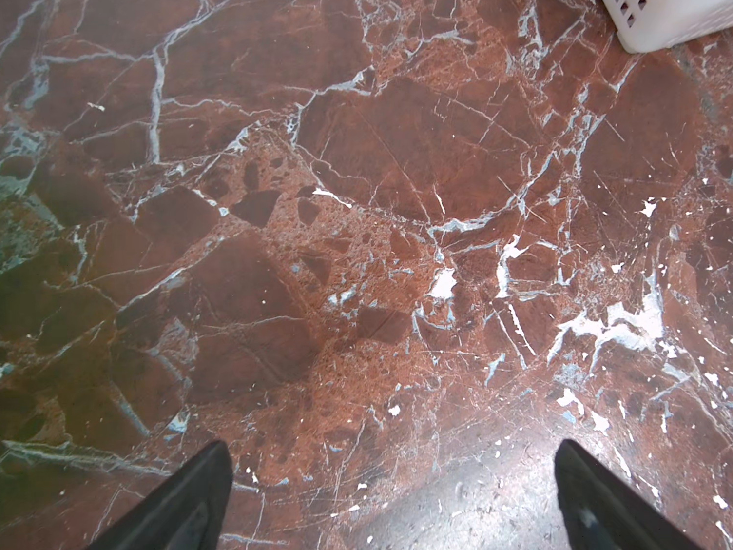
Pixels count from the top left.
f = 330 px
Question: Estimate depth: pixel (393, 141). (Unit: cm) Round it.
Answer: 23cm

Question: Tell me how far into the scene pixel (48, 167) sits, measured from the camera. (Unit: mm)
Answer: 228mm

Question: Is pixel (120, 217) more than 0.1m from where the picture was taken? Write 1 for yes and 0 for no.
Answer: 1

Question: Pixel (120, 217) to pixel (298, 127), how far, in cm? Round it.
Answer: 12cm

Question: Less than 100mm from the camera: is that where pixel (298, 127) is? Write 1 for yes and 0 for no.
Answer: 0

